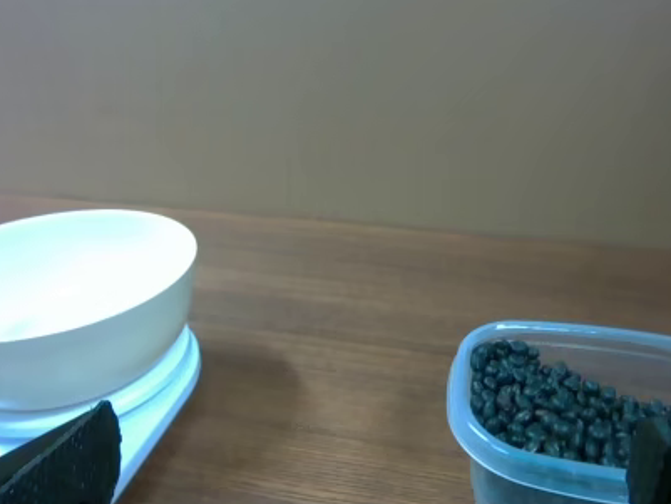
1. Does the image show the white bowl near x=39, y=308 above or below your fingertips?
In the image, the white bowl near x=39, y=308 is above the fingertips.
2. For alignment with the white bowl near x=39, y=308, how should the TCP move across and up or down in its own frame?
The gripper should go 9.7in to the left and 5.2in down.
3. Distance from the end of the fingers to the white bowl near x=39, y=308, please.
My estimate: 14.8in.
